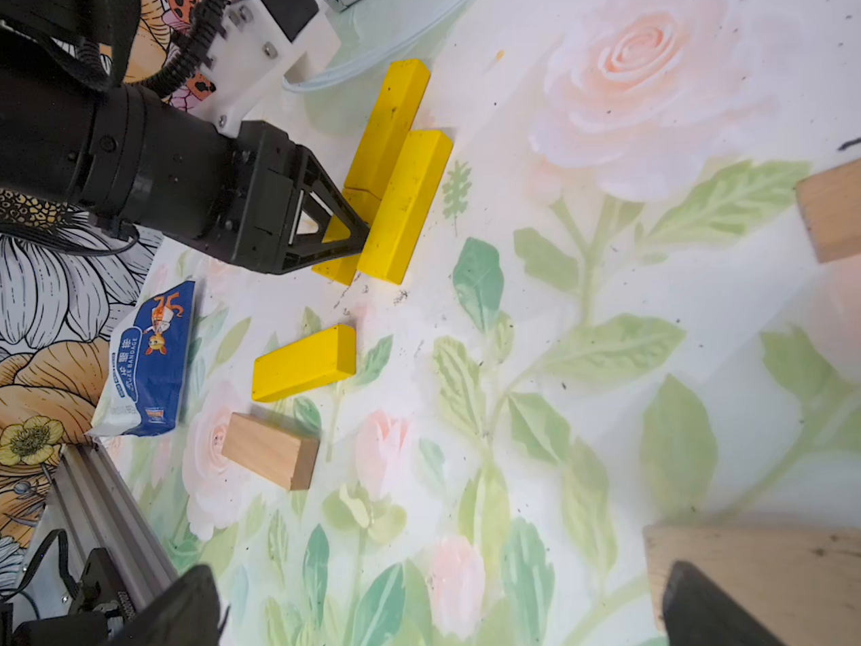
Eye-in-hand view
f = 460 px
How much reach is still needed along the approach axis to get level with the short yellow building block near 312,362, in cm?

19.0 centimetres more.

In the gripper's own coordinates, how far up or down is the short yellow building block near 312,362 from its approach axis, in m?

The gripper's vertical error to the short yellow building block near 312,362, expressed in its own frame, is 0.068 metres down.

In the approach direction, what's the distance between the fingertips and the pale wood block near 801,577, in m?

Around 0.025 metres forward.

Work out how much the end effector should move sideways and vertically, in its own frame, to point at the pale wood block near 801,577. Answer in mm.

In the gripper's frame, pointing the fingers straight at the pale wood block near 801,577 calls for a shift of 104 millimetres right and 33 millimetres down.

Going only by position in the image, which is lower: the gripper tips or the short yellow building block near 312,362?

In the image, the gripper tips appear lower than the short yellow building block near 312,362.

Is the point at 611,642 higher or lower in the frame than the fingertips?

In the frame, the point at 611,642 appears lower than the fingertips.

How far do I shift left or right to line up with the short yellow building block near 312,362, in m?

0.084 metres left or so.

